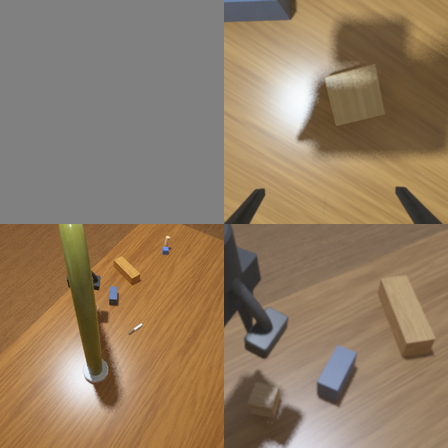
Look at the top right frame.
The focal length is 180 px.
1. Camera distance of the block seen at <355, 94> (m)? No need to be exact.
That's 0.12 m.
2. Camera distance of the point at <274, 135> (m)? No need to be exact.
That's 0.16 m.
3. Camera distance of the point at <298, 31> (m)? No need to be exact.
That's 0.14 m.
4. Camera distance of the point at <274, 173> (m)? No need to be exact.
That's 0.16 m.
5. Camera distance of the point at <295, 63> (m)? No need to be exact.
That's 0.15 m.
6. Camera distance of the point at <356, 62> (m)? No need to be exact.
That's 0.15 m.
